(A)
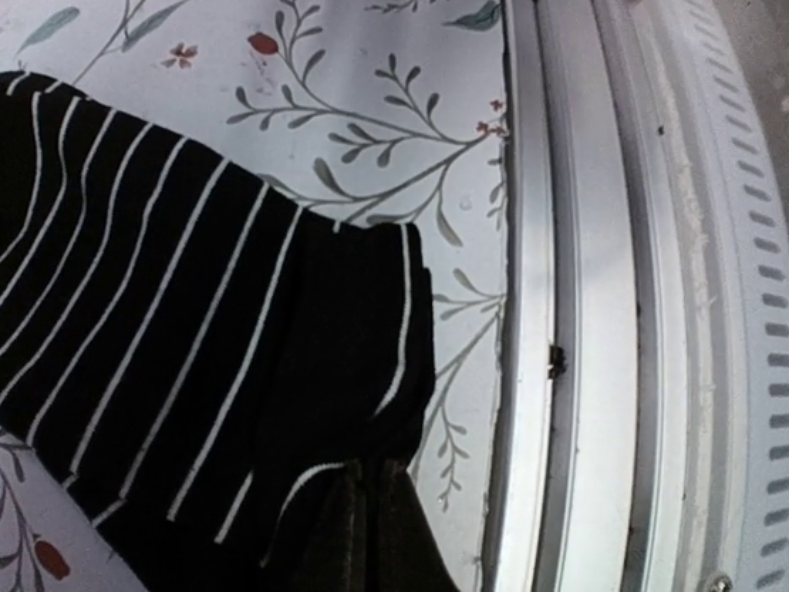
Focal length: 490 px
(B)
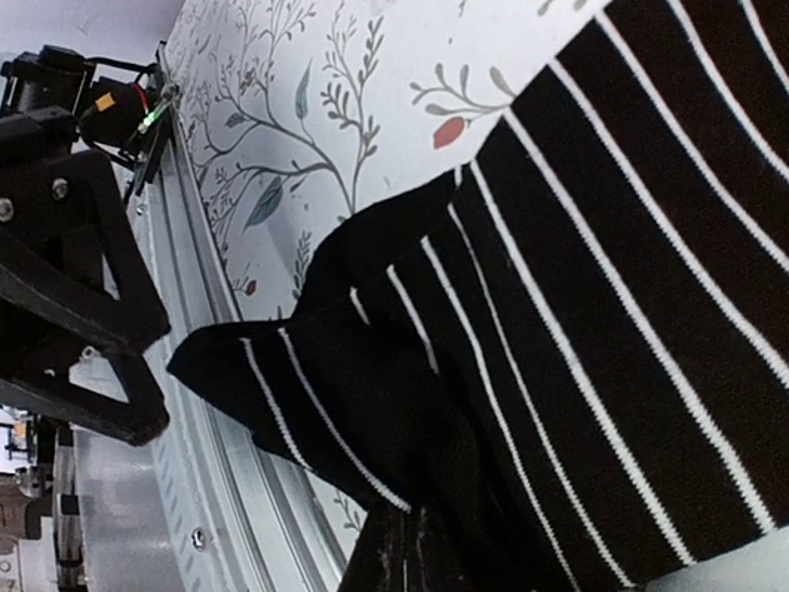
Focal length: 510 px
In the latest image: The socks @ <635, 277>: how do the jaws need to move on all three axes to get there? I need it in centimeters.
right: 3.4 cm; up: 5.5 cm; forward: 0.0 cm

